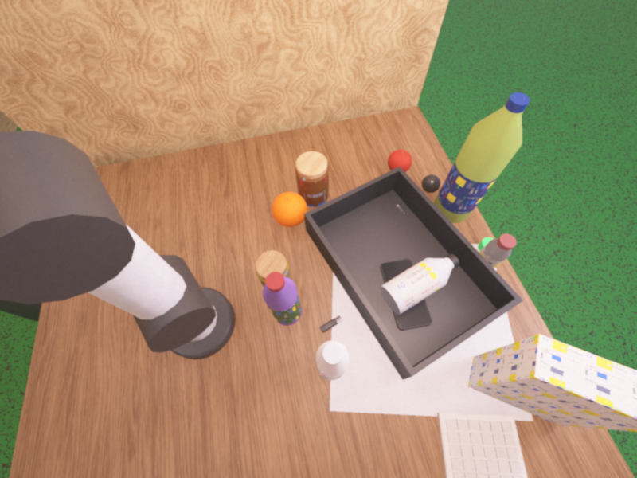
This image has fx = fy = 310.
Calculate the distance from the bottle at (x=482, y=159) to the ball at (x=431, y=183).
The bottle at (x=482, y=159) and the ball at (x=431, y=183) are 0.192 m apart.
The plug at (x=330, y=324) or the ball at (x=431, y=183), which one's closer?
From the camera's viewpoint, the closer of the ball at (x=431, y=183) and the plug at (x=330, y=324) is the plug.
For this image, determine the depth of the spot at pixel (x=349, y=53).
The camera sees the spot at pixel (x=349, y=53) at a depth of 0.778 m.
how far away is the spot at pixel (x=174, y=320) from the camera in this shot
The distance between the lens and the spot at pixel (x=174, y=320) is 0.449 m.
